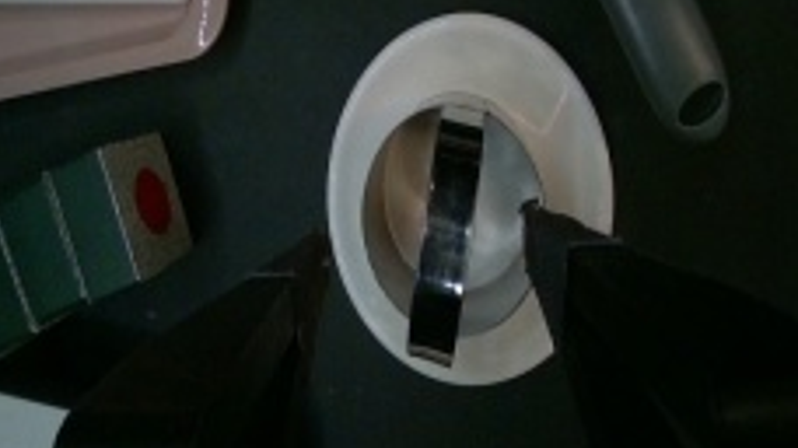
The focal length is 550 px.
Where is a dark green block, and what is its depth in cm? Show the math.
Location: (47, 271)
Endpoints: (16, 263), (69, 244)
Apparent size = sqrt((69 - 16)^2 + (263 - 244)^2) = 56 px
Actual size ≈ 2.0 cm
Distance = focal length * actual size / apparent size = 550 * 2.0 / 56 = 19.6 cm
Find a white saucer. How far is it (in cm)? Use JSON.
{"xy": [495, 64], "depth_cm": 19.4}
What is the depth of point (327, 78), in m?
0.215
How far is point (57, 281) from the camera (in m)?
0.192
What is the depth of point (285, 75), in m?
0.217
